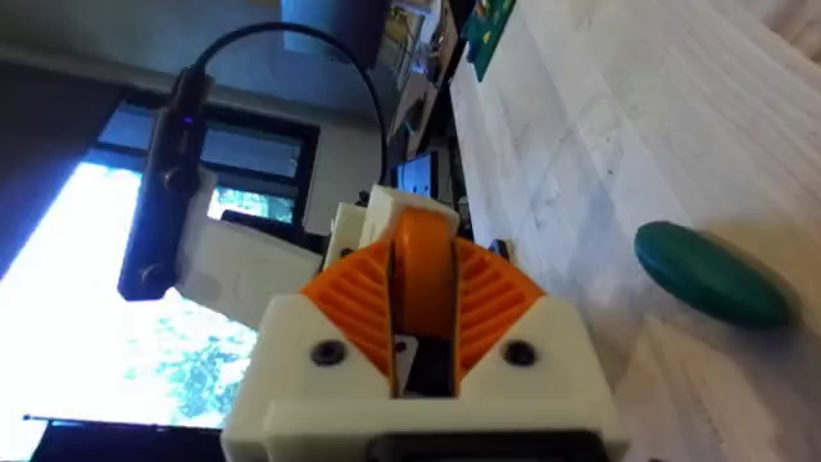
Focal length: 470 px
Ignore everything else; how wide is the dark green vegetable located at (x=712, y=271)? About 33 millimeters.
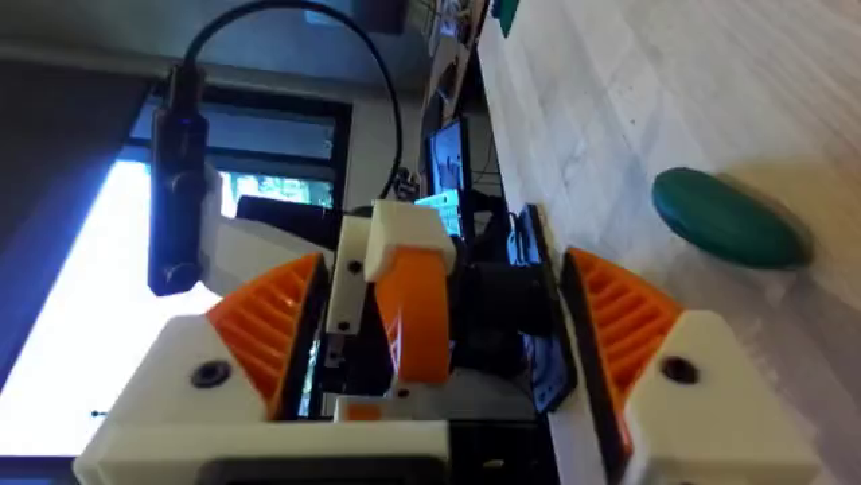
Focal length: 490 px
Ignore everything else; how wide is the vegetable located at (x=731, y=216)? About 30 millimeters.
